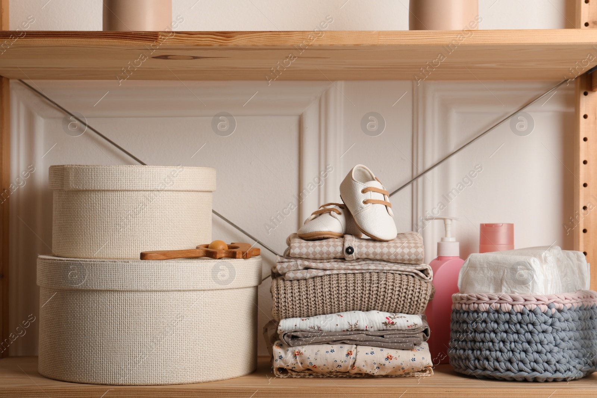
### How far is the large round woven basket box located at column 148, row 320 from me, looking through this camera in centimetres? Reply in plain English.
It's roughly 96.5 centimeters from the lens.

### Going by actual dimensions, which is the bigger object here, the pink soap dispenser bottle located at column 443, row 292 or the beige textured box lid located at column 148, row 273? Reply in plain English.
The bigger one is the beige textured box lid.

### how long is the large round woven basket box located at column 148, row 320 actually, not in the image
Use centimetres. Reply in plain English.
27.3 centimeters end to end.

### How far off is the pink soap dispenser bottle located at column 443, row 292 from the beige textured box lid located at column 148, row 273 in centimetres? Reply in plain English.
They're about 42.2 centimeters apart.

